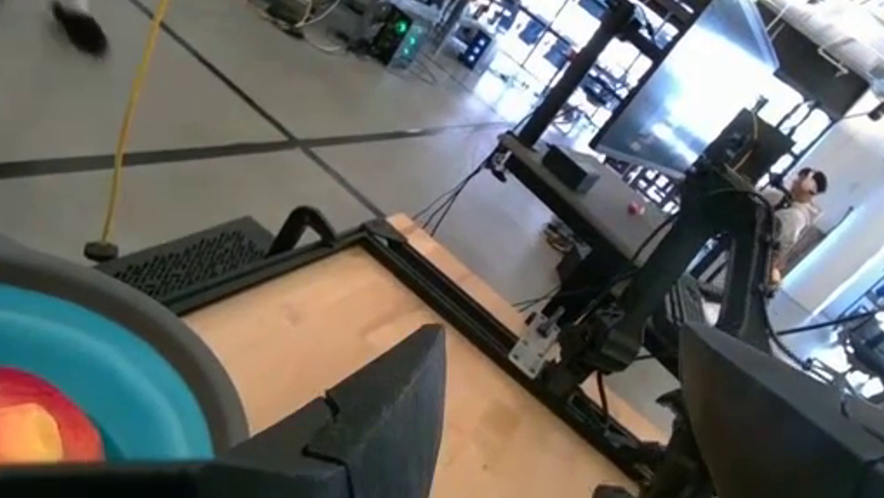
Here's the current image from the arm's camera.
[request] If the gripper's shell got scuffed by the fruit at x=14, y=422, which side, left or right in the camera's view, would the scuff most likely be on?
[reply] Left
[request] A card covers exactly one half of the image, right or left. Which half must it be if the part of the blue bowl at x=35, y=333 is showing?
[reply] Right
